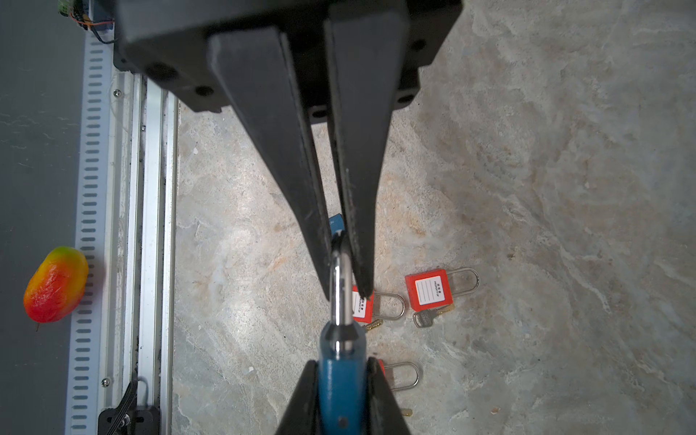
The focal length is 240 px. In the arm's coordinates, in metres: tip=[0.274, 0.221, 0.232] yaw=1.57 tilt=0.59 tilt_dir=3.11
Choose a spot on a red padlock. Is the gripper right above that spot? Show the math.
Red padlock: at (429, 290)
Where the gripper would land: (330, 298)
Offset right in the image ≈ 0.116 m
Offset up in the image ≈ 0.010 m
Image right, in the arm's axes = (cos(yaw), sin(yaw)) = (cos(1.57), sin(1.57)) = (0.001, 1.000)
Image up, in the arm's axes = (-sin(yaw), cos(yaw)) = (-1.000, 0.001)
Move = offset right * image right + offset up * image up = 0.116 * (0.001, 1.000) + 0.010 * (-1.000, 0.001) = (-0.010, 0.116) m
Target = tip + move = (0.274, 0.221) + (-0.010, 0.116) = (0.264, 0.337) m
Distance to move = sqrt((-0.010)^2 + 0.116^2) = 0.116 m
Lined up (within 0.02 m)? 0.116 >= 0.02, so no
